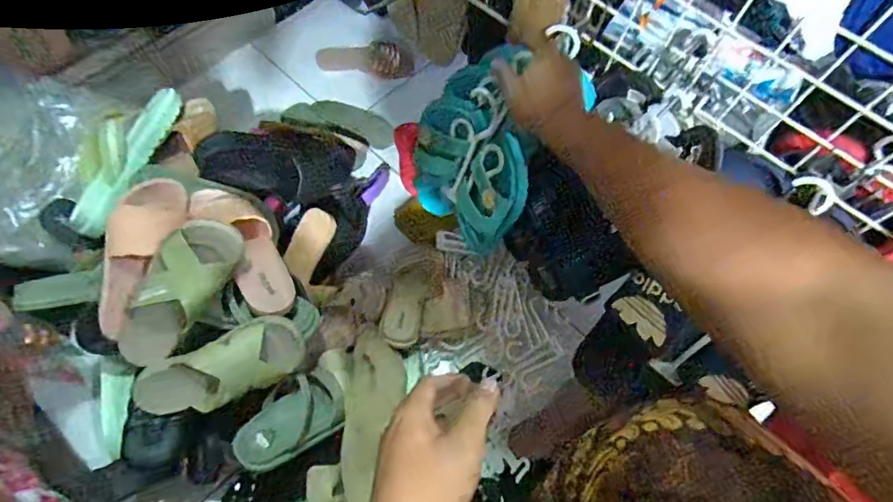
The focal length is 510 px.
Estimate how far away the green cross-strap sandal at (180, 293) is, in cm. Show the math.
Edge pixels: (219, 222), (136, 366)
Actual span ≈ 21.1 cm
Span in pixels = √((219 − 136)² + (366 − 222)²) = 166 px
Distance = focal length × actual span / span in pixels = 510 × 21.1 / 166 = 64.8 cm
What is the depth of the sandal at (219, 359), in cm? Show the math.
Edge pixels: (138, 407), (302, 334)
Actual span ≈ 22.9 cm
Span in pixels = √((302 − 138)² + (407 − 334)²) = 180 px
Distance = focal length × actual span / span in pixels = 510 × 22.9 / 180 = 64.9 cm
